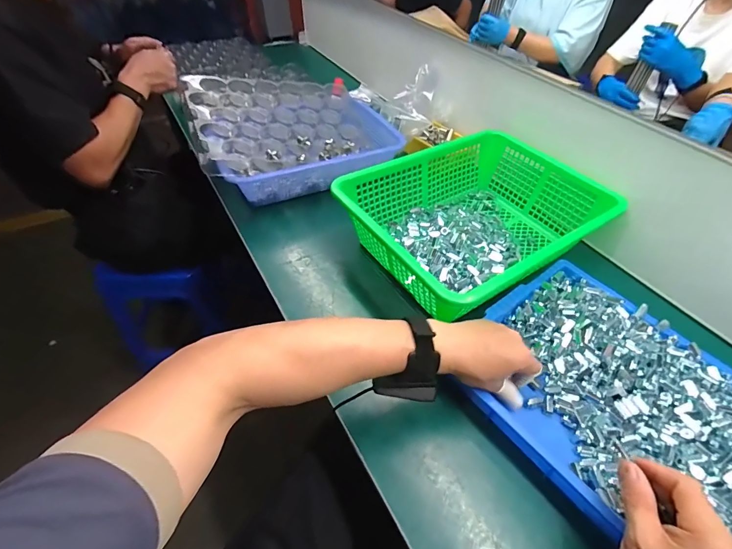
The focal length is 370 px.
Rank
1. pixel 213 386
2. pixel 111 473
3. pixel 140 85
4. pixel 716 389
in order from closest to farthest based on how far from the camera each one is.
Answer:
1. pixel 111 473
2. pixel 213 386
3. pixel 716 389
4. pixel 140 85

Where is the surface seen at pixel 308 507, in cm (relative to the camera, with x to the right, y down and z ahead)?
(-7.1, 29.8, 46.9)

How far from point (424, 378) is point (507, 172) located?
20.48 inches

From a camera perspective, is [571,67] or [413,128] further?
[571,67]

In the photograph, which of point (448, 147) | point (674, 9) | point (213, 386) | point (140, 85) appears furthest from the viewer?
point (674, 9)

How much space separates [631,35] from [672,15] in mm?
110

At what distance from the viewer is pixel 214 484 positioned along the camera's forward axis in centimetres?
52.9

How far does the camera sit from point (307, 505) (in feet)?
1.55

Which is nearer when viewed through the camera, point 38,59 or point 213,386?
point 213,386

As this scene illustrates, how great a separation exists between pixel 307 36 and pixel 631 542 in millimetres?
1585

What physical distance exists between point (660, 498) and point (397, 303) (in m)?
0.37

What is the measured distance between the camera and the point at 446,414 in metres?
0.47

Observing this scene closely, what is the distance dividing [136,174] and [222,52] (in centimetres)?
60.2

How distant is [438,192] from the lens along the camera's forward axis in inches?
28.35

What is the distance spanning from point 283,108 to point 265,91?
0.167ft

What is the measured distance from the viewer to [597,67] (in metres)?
1.24

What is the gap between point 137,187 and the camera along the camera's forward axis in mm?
858

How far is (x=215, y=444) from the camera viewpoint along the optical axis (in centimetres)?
28.4

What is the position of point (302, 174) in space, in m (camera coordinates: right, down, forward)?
(-0.118, -0.188, 0.703)

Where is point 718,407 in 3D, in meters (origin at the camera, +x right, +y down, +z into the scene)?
(0.416, 0.157, 0.410)

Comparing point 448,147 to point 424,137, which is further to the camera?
point 424,137

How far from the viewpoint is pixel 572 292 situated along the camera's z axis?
522 mm

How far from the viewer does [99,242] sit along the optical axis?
36.40 inches
